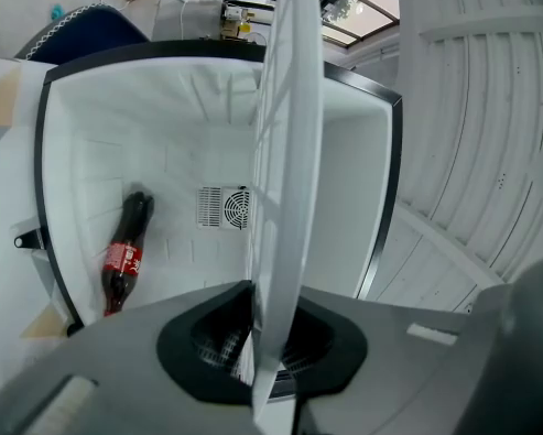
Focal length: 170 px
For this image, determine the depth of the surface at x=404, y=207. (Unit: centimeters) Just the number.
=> 153.3
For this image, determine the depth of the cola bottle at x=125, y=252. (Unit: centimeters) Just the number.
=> 21.6
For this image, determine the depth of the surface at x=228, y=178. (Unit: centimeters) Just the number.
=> 34.1
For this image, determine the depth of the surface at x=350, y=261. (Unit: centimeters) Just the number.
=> 23.9
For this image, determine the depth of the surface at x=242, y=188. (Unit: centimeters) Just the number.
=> 35.1
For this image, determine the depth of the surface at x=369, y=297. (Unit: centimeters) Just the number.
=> 211.1
